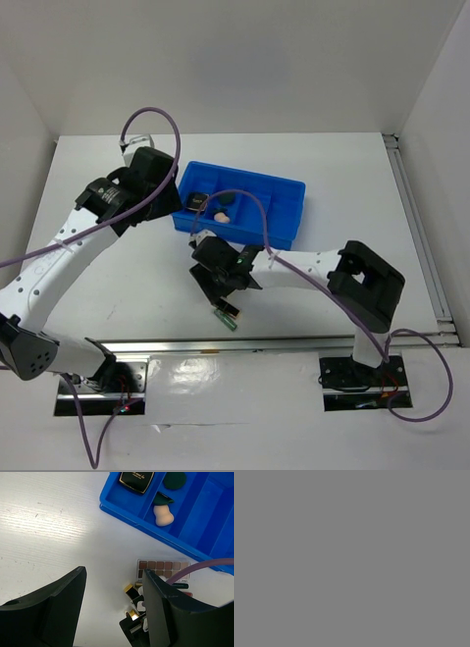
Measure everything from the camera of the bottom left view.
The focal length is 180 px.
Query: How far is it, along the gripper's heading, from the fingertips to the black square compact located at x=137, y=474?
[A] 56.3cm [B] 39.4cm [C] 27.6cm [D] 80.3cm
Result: C
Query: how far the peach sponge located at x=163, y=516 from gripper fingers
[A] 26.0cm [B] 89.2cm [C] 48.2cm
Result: A
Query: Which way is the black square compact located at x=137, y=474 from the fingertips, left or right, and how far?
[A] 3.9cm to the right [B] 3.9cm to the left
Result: A
